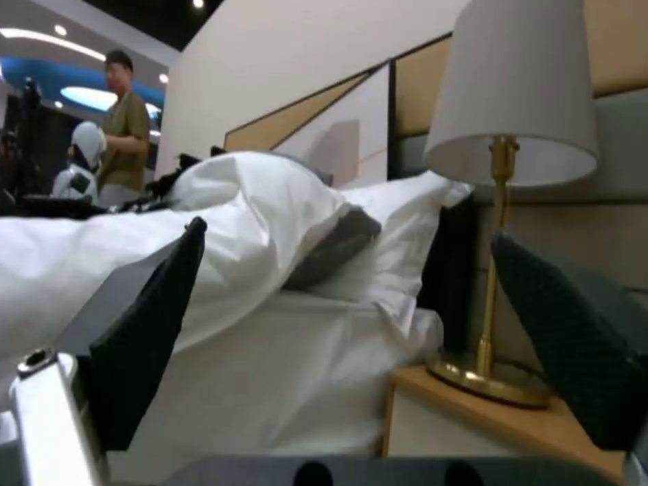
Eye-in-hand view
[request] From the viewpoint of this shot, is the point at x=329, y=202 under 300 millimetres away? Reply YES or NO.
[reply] NO
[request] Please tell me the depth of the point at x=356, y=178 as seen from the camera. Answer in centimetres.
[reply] Estimated at 104.1 centimetres.
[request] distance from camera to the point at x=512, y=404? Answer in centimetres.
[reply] I'd say 52.8 centimetres.
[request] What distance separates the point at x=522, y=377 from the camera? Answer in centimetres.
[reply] It's about 59.5 centimetres away.
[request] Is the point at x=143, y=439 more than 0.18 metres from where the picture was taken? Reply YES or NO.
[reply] YES
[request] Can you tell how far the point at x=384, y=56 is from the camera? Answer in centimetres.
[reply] The point at x=384, y=56 sits about 115.6 centimetres away.
